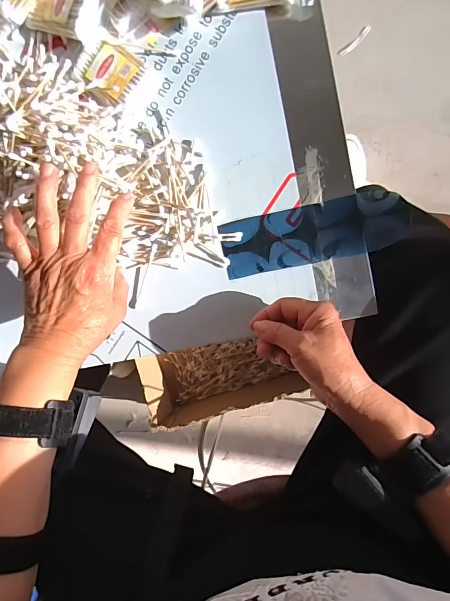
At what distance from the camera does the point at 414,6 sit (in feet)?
2.526

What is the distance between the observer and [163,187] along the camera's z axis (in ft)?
1.235

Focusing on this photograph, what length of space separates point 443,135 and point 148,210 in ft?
2.475

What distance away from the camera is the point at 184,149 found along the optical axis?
387 millimetres

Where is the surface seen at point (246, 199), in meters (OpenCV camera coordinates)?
(0.023, -0.106, 0.384)

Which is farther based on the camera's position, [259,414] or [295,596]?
[259,414]

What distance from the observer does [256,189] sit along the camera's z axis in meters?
0.383

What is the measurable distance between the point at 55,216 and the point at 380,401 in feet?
1.009

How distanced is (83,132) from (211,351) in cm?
56.7

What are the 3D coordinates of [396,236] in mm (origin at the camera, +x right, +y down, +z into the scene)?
(176, -66, 374)

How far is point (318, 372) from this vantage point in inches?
12.08

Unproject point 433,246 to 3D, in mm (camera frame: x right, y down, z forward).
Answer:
(211, -55, 367)

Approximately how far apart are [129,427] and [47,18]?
30.67 inches

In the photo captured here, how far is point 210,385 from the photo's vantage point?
832mm

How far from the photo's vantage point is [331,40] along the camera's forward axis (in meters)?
0.804

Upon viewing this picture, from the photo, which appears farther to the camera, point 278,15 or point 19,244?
point 278,15

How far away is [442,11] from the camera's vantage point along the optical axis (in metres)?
0.763

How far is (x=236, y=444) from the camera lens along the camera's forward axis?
2.792 feet

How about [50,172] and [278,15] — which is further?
[278,15]

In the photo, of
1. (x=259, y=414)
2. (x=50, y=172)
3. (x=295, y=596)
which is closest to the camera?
(x=295, y=596)

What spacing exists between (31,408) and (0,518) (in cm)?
7.2

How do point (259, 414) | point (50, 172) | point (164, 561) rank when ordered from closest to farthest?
point (50, 172) → point (164, 561) → point (259, 414)

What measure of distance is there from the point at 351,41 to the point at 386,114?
17.4cm
